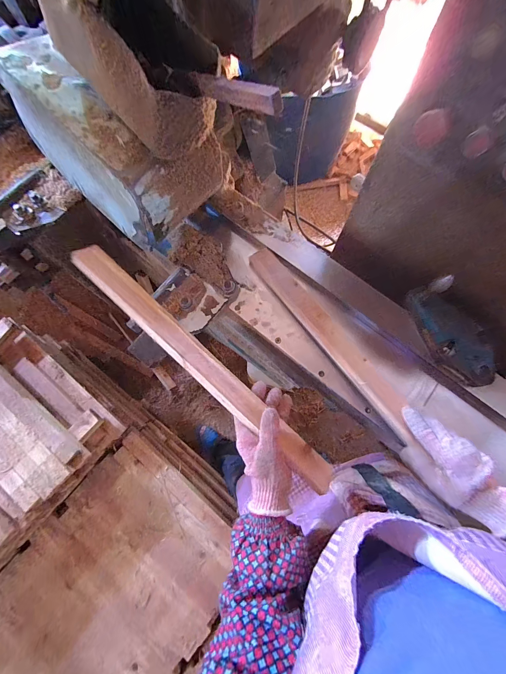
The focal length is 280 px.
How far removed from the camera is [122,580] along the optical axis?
0.744 m

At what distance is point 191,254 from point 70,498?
2.509 ft

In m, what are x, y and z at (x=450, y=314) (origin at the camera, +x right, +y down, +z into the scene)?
(0.351, -0.041, 0.489)

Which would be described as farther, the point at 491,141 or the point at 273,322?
the point at 273,322

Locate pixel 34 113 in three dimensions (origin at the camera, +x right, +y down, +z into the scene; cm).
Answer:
(-33.2, -34.0, 41.8)

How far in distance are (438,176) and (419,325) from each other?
23.4 cm

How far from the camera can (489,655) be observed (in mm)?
153

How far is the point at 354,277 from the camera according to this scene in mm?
530

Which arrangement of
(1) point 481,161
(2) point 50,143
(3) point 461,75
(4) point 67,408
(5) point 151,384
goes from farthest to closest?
1. (5) point 151,384
2. (4) point 67,408
3. (2) point 50,143
4. (1) point 481,161
5. (3) point 461,75

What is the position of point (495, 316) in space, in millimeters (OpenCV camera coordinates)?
(448, -38, 509)

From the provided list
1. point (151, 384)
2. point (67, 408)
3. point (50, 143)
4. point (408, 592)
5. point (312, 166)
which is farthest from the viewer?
point (312, 166)

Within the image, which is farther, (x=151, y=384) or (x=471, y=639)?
(x=151, y=384)

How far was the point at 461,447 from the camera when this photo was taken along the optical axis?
390mm

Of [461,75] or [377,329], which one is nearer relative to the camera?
[461,75]

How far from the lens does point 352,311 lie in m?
0.532

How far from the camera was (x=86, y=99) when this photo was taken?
0.396 m

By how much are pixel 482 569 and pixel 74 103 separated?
66.6cm

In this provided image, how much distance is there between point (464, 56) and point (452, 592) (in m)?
0.500

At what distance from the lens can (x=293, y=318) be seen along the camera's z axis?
52.7 centimetres

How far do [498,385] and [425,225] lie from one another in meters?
0.300

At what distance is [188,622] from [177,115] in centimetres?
108.5

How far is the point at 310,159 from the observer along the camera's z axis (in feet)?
5.427

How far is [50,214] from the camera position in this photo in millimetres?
568
